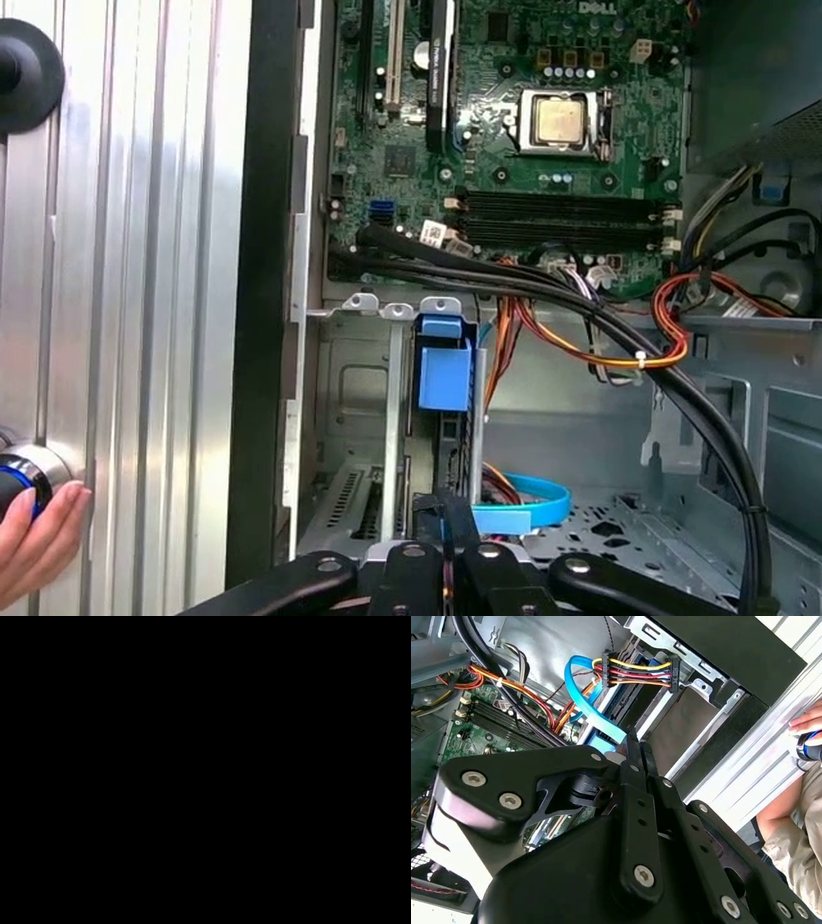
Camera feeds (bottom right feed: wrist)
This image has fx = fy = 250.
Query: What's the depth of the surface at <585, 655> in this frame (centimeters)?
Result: Maybe 32.6cm.
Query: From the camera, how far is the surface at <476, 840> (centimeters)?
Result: 6.8cm, roughly.
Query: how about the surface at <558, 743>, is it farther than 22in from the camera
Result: No.
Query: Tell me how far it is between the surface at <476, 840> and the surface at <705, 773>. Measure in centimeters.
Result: I get 18.6cm.
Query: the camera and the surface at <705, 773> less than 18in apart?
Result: Yes.
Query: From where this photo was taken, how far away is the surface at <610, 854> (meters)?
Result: About 0.075m.
